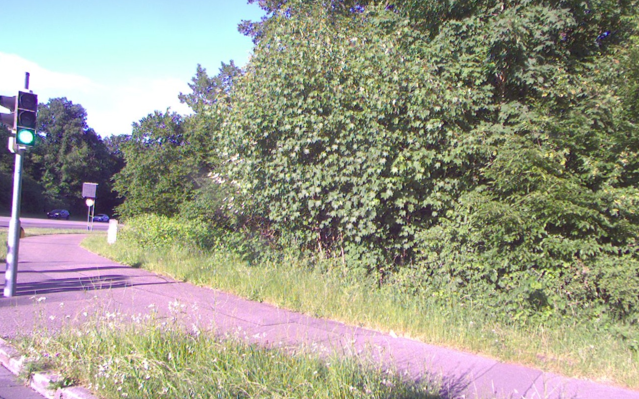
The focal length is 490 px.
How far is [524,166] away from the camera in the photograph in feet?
27.5

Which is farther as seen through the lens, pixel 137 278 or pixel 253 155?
pixel 253 155

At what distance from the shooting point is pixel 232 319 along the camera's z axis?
739 cm

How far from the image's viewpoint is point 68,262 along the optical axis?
13227 millimetres

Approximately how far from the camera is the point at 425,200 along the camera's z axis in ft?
32.1

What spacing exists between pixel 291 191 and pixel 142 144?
798 inches

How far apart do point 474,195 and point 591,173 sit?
210cm

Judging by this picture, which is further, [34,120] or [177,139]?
[177,139]

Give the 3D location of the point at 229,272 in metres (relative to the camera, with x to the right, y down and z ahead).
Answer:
(-2.06, 1.62, 11.06)

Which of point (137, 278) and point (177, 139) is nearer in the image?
point (137, 278)

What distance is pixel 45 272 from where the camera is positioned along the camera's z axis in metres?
11.0

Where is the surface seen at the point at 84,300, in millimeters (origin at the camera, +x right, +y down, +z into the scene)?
(-3928, 1631, 7977)

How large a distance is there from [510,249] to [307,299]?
12.0 feet

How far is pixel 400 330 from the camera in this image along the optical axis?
7.38 meters

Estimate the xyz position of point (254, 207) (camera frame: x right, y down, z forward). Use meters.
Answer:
(-2.04, 0.24, 15.33)

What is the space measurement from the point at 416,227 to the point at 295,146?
302 cm

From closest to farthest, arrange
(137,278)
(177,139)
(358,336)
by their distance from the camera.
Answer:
(358,336) → (137,278) → (177,139)

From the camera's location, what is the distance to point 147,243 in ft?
55.4

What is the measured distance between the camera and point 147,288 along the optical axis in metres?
9.60

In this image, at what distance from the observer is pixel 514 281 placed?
834 cm

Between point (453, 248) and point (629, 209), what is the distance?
9.73 ft

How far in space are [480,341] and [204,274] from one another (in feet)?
20.5

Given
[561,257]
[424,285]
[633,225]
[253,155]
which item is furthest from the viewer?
[253,155]
